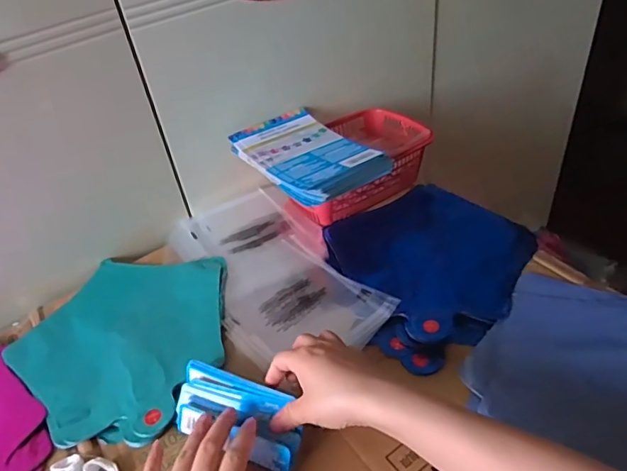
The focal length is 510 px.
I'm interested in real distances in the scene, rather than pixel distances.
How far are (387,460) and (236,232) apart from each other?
0.36m

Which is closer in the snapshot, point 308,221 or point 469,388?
point 469,388

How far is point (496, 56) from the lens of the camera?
129.3 cm

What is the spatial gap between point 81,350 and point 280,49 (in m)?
0.49

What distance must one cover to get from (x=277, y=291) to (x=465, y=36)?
3.376ft

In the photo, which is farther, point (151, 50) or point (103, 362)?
point (151, 50)

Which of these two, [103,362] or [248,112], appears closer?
[103,362]

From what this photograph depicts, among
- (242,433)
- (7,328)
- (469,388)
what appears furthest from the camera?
(7,328)

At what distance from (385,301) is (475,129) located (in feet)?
3.37

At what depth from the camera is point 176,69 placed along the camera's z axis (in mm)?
679

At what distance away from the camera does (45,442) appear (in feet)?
1.57

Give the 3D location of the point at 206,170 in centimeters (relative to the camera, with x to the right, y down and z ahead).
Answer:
(-15.6, -9.4, 73.6)

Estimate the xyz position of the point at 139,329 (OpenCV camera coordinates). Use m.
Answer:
(-0.195, 0.105, 0.566)

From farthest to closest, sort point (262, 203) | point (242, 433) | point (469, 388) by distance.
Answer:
1. point (262, 203)
2. point (469, 388)
3. point (242, 433)

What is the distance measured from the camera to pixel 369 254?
0.62m

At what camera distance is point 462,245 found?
0.60 meters

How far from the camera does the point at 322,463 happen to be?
17.04 inches

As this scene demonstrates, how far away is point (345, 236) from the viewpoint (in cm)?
66.2

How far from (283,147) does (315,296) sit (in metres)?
0.21

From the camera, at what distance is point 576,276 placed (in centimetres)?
57.4

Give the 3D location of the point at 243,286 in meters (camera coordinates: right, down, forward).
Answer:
(-0.084, 0.062, 0.607)

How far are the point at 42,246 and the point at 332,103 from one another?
467 mm

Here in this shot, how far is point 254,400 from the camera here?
45.7cm
